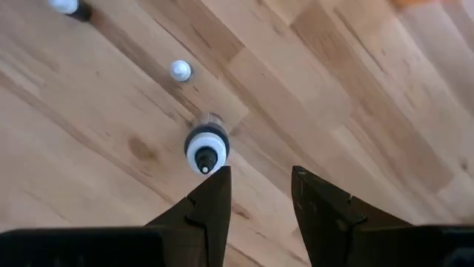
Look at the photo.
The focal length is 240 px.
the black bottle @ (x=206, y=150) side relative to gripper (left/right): Left.
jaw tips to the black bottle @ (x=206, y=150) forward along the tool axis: 52 millimetres.
